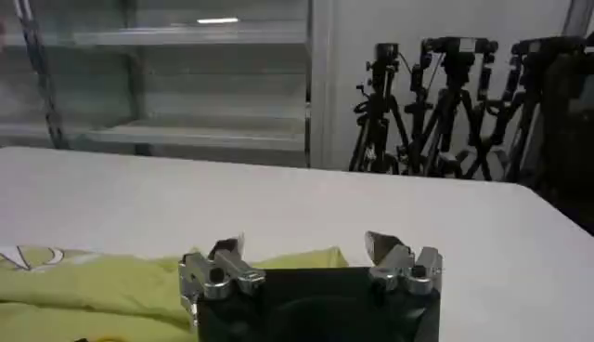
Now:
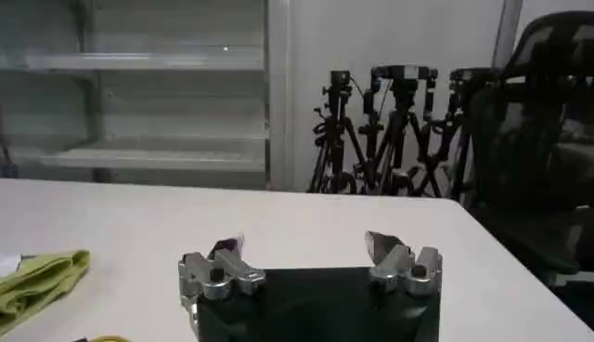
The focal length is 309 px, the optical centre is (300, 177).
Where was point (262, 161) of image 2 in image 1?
[301, 140]
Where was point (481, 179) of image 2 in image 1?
[550, 165]
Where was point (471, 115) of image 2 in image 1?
[545, 88]
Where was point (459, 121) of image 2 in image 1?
[520, 100]
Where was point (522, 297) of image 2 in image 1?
out of view
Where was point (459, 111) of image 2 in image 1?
[521, 89]
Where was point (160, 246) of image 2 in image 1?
[199, 222]
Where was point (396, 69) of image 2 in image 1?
[451, 41]
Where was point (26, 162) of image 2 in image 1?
[76, 137]
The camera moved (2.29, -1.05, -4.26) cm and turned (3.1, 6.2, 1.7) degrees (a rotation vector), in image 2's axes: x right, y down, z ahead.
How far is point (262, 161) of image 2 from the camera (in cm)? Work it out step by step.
In image 1: (301, 140)
Lens distortion: small
Corrected for the turn = (301, 140) rotated by (-3.1, -6.2, -1.7) degrees = (267, 157)
Parallax in x = 267 - 262 = 5 px, too small to triangulate
Depth ~ 112.0 cm
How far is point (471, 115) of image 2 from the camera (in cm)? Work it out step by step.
In image 1: (545, 88)
Lens distortion: small
Corrected for the turn = (545, 88) rotated by (-3.1, -6.2, -1.7) degrees = (490, 106)
Parallax in x = 490 - 471 = 19 px
Pixels from centre = 490 - 300 = 190 px
Depth = (focal length * move right - pixels from centre * move ahead) / parallax = (309 * 2.29 - 190 * (-4.26)) / 19 = (707.61 - (-809.4)) / 19 = 1517.01 / 19 = 79.8 cm
